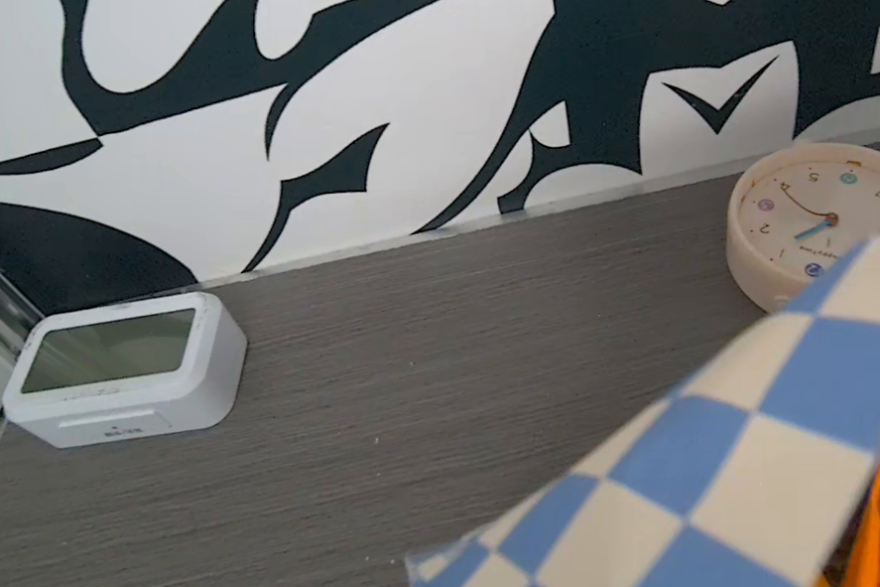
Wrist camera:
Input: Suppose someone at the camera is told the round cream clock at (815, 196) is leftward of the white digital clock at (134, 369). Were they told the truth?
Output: no
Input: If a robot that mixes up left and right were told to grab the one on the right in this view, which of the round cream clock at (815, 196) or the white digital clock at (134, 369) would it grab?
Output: the white digital clock
